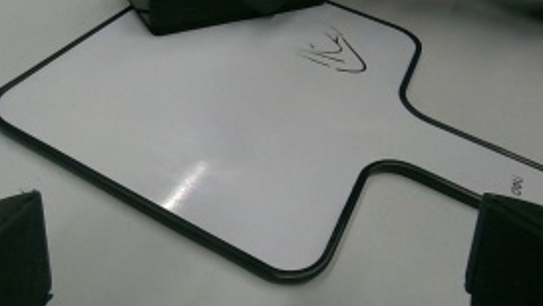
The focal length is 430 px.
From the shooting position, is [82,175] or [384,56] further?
[384,56]

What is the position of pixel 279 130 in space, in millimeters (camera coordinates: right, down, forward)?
(3, -10, 205)

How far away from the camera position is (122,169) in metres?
0.171

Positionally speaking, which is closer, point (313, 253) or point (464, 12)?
point (313, 253)

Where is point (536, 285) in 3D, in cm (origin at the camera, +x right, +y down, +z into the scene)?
(4.5, 2.3, 7.9)

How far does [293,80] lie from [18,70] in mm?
140

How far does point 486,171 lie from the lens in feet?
0.696

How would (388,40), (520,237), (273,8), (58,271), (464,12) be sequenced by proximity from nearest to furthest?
(520,237)
(58,271)
(273,8)
(388,40)
(464,12)

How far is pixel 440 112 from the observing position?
241 mm

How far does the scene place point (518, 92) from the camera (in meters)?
0.269

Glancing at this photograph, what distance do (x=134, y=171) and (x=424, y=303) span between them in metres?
0.121

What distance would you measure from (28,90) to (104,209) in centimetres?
7.8

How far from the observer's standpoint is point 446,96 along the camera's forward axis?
0.253 metres

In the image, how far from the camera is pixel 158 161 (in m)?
0.178

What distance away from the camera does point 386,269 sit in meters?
0.167

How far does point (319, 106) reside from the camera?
0.223 m

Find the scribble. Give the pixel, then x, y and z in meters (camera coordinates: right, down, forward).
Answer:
[335, 50], at (0.036, -0.059, 0.260)

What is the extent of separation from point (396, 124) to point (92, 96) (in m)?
0.149
